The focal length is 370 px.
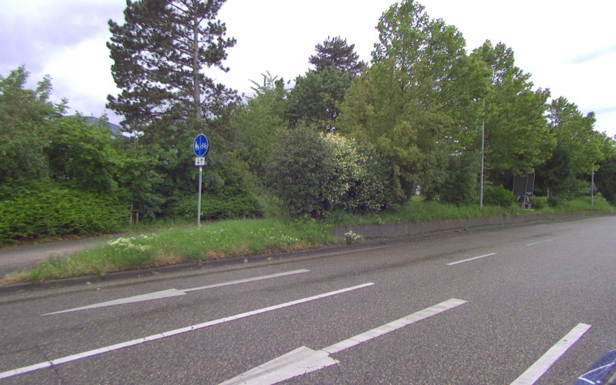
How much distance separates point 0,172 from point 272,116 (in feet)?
92.4

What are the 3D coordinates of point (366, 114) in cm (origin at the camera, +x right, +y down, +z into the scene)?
(248, -319, 1610)

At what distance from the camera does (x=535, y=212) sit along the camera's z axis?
1041 inches

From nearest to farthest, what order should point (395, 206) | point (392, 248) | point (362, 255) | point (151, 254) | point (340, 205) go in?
point (151, 254) < point (362, 255) < point (392, 248) < point (340, 205) < point (395, 206)

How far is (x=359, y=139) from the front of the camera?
15.8 metres

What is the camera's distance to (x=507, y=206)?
23541 mm

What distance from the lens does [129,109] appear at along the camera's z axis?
20942mm

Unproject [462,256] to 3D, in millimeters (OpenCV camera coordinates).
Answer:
(4069, 1622, 10040)

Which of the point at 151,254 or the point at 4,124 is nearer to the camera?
the point at 151,254

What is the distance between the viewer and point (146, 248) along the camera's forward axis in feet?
24.7

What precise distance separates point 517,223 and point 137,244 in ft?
72.7

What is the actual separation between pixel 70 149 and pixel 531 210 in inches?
1072

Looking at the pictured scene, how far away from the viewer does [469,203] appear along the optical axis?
21.5 meters

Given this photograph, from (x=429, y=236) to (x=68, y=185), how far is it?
44.5 feet

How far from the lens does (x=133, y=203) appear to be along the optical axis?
1619 cm

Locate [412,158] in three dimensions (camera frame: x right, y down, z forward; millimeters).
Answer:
(3910, -1235, 14212)

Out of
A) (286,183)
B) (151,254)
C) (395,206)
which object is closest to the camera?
(151,254)

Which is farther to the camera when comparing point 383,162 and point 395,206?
point 395,206

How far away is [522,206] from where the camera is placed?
24723mm

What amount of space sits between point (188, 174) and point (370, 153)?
910 cm

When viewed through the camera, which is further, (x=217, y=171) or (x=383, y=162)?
(x=217, y=171)

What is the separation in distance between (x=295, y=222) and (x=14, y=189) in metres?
8.35

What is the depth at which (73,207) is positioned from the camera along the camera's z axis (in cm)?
1198
